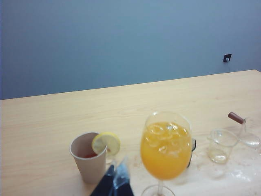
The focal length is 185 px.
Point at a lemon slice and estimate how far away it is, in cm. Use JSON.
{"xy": [106, 143], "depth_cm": 37.4}
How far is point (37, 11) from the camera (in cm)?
149.7
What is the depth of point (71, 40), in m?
1.669
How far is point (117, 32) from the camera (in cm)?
171.7
